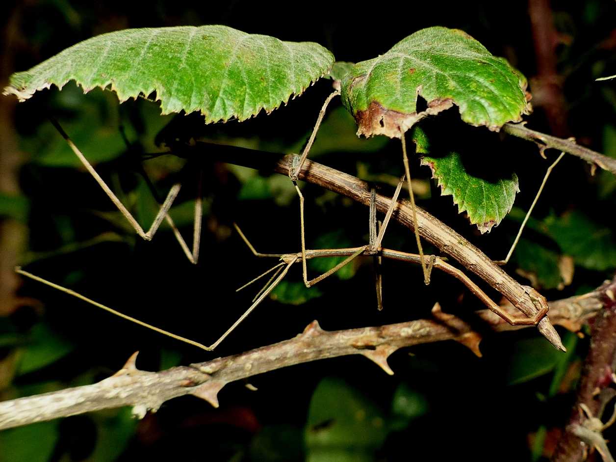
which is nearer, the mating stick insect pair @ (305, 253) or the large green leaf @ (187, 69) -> the large green leaf
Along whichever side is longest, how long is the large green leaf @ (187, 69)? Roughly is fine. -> about 54 millimetres
